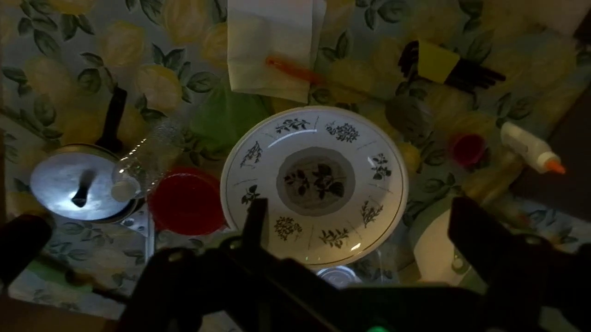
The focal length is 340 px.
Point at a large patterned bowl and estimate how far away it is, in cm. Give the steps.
Position in the image: (318, 231)
Endpoints: (241, 138), (393, 231)
Apparent span = sqrt((393 - 241)^2 + (231 - 138)^2) = 178 px
Physical span ≈ 32.4 cm
Depth = focal length * physical span / apparent span = 340 * 32.4 / 178 = 61.9 cm
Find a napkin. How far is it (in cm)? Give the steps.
Position in the image: (270, 39)
Endpoints: (227, 49), (314, 51)
Apparent span = sqrt((314 - 227)^2 + (51 - 49)^2) = 87 px
Physical span ≈ 13.6 cm
Depth = focal length * physical span / apparent span = 340 * 13.6 / 87 = 53.1 cm
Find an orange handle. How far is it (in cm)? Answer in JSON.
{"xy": [296, 69], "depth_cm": 54.7}
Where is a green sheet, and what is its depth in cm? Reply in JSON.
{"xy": [226, 117], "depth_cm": 59.6}
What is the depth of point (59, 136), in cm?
61.9
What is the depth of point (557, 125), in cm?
60.4
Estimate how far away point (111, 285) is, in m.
0.776
